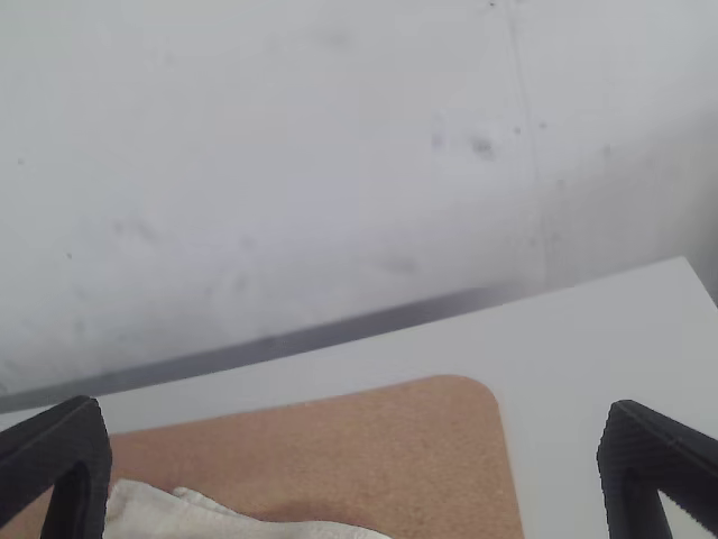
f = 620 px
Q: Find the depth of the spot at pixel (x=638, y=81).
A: 24.9 inches
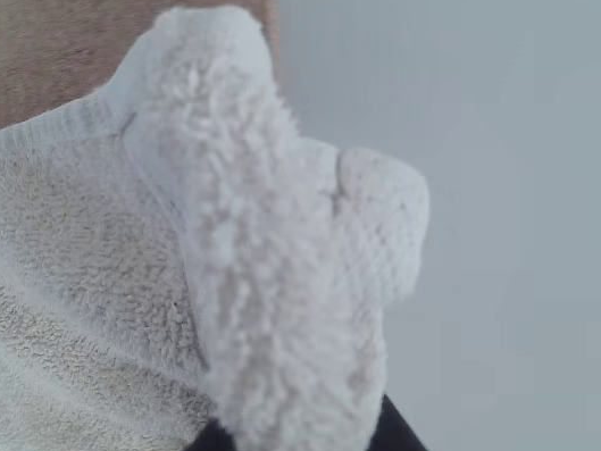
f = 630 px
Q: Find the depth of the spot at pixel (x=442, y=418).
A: 6.5 inches
